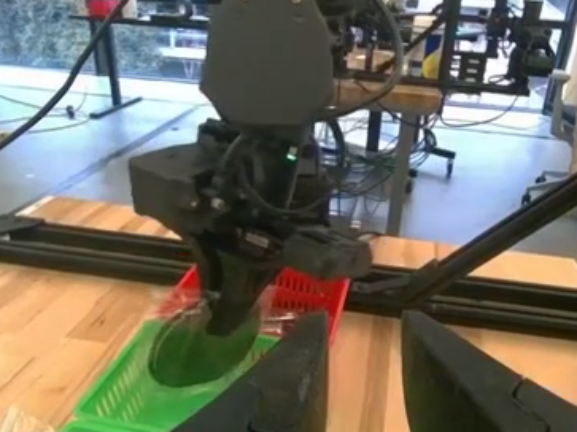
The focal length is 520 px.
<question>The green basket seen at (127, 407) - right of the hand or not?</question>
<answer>Nope</answer>
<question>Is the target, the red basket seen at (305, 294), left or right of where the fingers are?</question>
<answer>Left</answer>
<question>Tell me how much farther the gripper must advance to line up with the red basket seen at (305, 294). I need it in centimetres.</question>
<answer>37.3 centimetres</answer>
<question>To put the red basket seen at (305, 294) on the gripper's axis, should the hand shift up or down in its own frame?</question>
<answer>Down</answer>
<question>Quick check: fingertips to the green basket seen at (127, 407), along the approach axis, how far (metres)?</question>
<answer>0.222 metres</answer>
